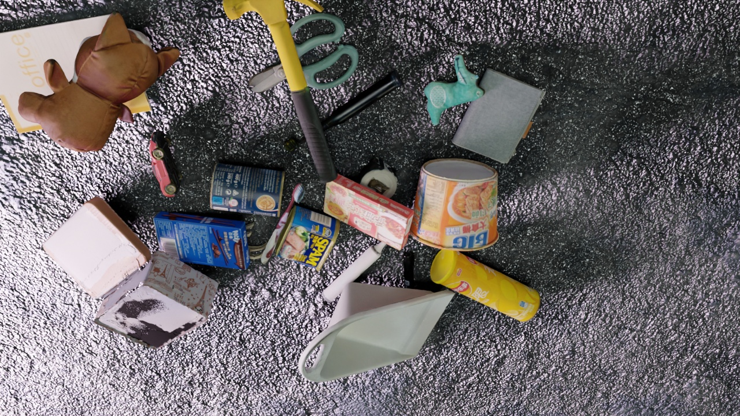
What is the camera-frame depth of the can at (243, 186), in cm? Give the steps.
Edges: (211, 184), (282, 193)
Physical span across the line of sight ≈ 11.6 cm
Apparent span = √((282 − 211)² + (193 − 184)²) = 72 px
Focal length ≈ 530 px
Depth = focal length × physical span / apparent span = 530 × 11.6 / 72 = 85.4 cm
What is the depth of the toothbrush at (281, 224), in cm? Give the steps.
Edges: (302, 185), (263, 264)
Physical span across the line of sight ≈ 14.4 cm
Apparent span = √((302 − 263)² + (264 − 185)²) = 88 px
Depth = focal length × physical span / apparent span = 530 × 14.4 / 88 = 86.7 cm
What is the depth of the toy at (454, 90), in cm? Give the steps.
Edges: (427, 109), (478, 76)
Physical span across the line of sight ≈ 9.4 cm
Apparent span = √((478 − 427)² + (109 − 76)²) = 61 px
Depth = focal length × physical span / apparent span = 530 × 9.4 / 61 = 81.7 cm
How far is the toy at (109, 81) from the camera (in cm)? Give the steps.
Edges: (134, 30), (53, 140)
Physical span across the line of sight ≈ 18.7 cm
Apparent span = √((134 − 53)² + (140 − 30)²) = 137 px
Depth = focal length × physical span / apparent span = 530 × 18.7 / 137 = 72.3 cm
